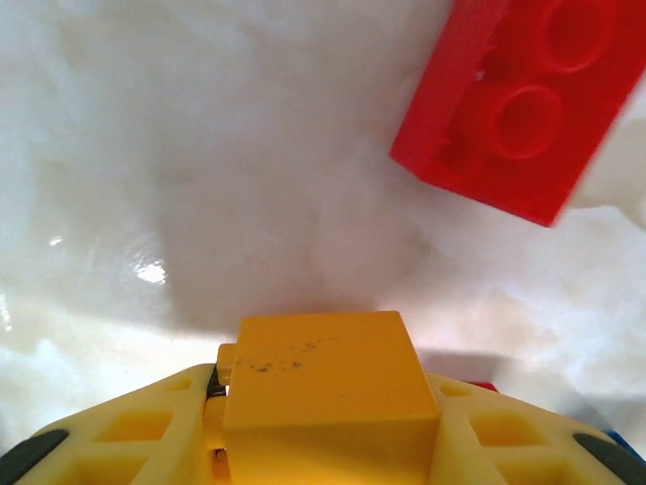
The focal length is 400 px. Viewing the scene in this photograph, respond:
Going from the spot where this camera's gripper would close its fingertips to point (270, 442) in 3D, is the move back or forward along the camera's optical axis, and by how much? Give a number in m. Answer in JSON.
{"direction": "back", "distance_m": 0.020}

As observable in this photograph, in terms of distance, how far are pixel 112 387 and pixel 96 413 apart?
0.153ft

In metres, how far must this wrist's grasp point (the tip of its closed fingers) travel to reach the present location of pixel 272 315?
0.024

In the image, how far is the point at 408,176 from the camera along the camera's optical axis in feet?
0.314

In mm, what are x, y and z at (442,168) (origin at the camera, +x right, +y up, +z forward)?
(23, 14, 72)

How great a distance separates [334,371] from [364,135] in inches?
2.05

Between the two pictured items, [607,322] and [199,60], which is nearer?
[199,60]

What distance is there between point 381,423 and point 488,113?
0.194 ft

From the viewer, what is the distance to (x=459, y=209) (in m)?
0.101

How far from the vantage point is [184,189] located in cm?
9.0

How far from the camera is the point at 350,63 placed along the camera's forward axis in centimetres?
8.4

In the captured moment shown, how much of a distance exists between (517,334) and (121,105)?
0.403 feet

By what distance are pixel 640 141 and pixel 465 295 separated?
58 millimetres

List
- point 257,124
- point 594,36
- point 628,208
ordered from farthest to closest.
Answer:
point 628,208, point 257,124, point 594,36

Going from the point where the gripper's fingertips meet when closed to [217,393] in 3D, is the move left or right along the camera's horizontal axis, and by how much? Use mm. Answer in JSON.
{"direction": "left", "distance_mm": 21}

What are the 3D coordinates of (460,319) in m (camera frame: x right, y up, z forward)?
(0.042, -0.022, 0.116)

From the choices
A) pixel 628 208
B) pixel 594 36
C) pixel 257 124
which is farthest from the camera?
pixel 628 208

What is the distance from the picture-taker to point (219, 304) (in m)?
0.104

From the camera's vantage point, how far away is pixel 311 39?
0.081m

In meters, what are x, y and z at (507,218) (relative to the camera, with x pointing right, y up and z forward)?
(0.050, 0.007, 0.104)

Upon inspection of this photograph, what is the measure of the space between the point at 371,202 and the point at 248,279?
0.037 m

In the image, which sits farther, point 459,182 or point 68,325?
point 68,325

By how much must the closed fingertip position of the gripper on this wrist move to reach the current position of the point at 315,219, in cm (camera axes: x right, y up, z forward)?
(-0.1, 4.1, 0.4)

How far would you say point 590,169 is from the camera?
101 mm

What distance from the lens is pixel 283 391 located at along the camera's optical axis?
78 mm

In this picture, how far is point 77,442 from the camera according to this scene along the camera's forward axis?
6.0 cm

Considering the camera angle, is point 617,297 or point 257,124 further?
point 617,297
